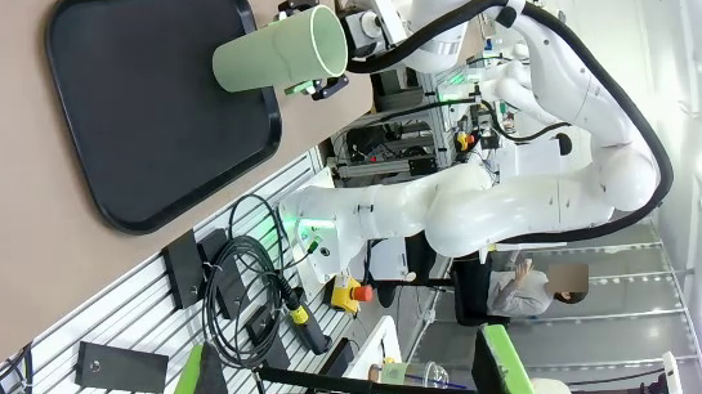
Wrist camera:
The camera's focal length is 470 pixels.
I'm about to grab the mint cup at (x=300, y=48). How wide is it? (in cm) I'd put it at 7.7cm.
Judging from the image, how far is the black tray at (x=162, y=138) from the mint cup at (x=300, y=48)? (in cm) About 18.5cm.
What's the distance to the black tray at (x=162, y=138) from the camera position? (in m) Its depth is about 0.506m.
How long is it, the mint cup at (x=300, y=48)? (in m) 0.171m.
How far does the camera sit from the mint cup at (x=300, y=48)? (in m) 0.505m.
